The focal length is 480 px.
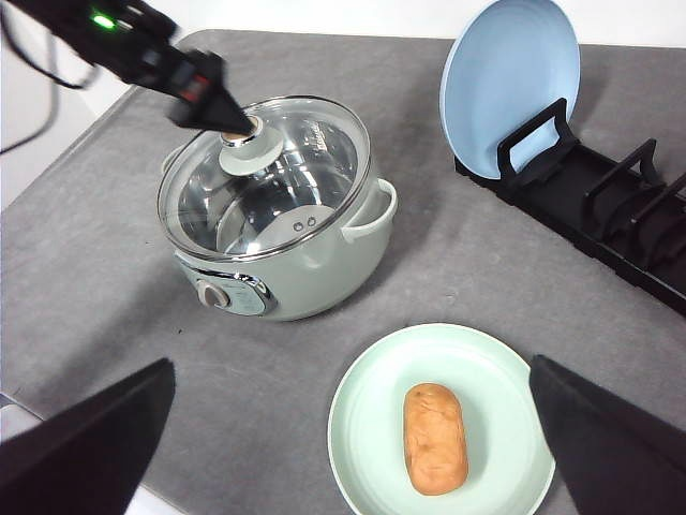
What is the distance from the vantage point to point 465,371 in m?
0.473

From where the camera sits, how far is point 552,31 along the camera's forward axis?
55.2 centimetres

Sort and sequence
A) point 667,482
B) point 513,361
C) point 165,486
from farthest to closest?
point 165,486
point 513,361
point 667,482

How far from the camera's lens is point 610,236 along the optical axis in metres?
0.512

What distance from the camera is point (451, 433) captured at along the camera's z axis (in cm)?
39.7

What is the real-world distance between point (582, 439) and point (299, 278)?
1.310 feet

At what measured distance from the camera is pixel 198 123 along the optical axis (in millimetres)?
442

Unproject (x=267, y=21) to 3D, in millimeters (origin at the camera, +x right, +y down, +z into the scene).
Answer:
(-172, -475, 989)

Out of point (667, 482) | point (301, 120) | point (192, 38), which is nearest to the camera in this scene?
point (667, 482)

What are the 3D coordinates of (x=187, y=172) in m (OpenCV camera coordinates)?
(-0.193, -0.098, 0.567)

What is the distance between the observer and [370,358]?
0.489 meters

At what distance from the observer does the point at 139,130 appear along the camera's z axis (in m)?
0.885

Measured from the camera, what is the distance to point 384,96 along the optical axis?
0.776m

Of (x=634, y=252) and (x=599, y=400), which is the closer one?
(x=599, y=400)

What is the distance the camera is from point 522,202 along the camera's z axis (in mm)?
571

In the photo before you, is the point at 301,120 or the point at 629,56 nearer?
the point at 301,120

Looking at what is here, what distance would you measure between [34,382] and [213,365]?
0.786 ft

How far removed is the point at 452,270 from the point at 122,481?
1.606 ft

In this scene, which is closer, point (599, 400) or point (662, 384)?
point (599, 400)

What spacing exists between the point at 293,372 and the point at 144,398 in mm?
440

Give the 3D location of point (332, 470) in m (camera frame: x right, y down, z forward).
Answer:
(-0.018, 0.199, 0.453)

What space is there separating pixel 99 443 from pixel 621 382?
466mm

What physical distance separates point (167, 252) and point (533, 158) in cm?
49.9
